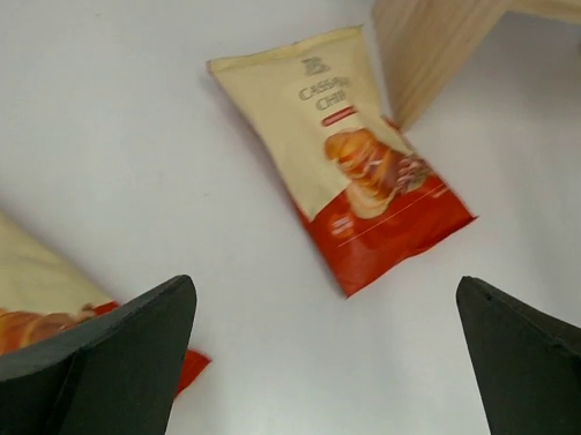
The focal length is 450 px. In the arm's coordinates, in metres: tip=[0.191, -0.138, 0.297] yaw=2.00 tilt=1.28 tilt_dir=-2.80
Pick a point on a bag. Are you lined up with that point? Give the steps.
Bag: pixel (373, 205)
Spot straight below the gripper: (232, 373)
Error right in the picture: about 0.121 m
Error up in the picture: about 0.167 m
Picture right, in the arm's axes = (cos(yaw), sin(yaw)) = (cos(2.00), sin(2.00)) = (-0.416, 0.909)
Picture up, in the arm's axes = (-sin(yaw), cos(yaw)) = (-0.909, -0.416)
Move = error right * picture right + error up * picture up = 0.121 * (-0.416, 0.909) + 0.167 * (-0.909, -0.416) = (-0.202, 0.041) m
Target = tip + move = (0.191, -0.138) + (-0.202, 0.041) = (-0.011, -0.097) m
Length of the move = sqrt((-0.202)^2 + 0.041^2) = 0.206 m
Lined up (within 0.02 m)? 0.206 >= 0.02, so no
